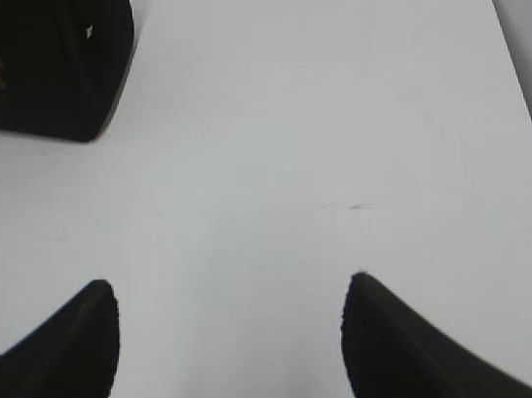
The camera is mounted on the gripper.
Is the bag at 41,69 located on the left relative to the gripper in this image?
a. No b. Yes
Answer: b
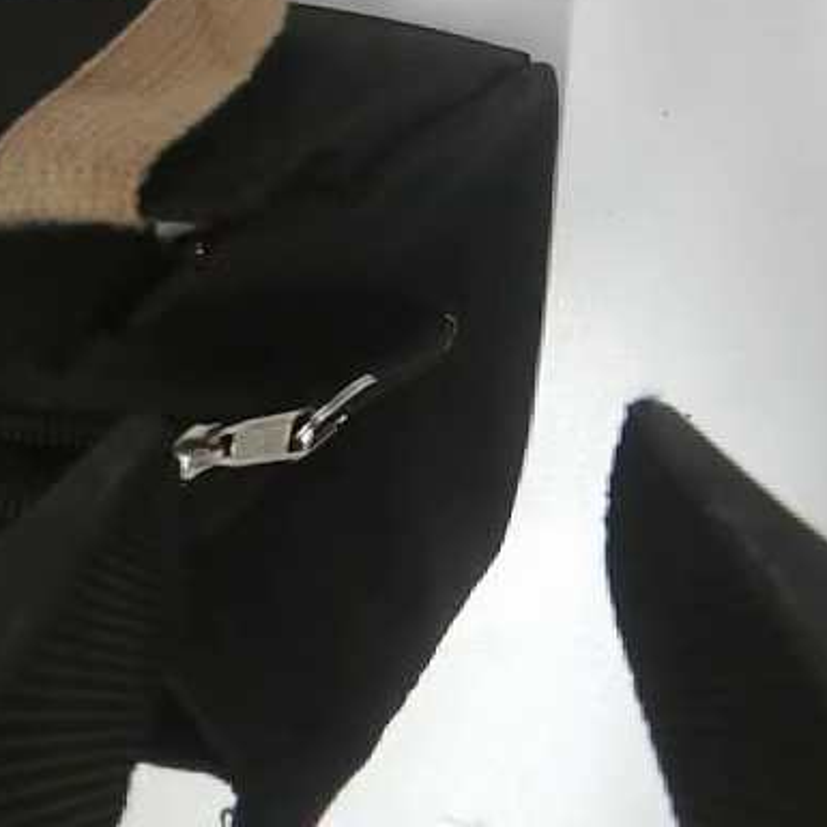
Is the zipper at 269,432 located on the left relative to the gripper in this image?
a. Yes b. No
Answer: a
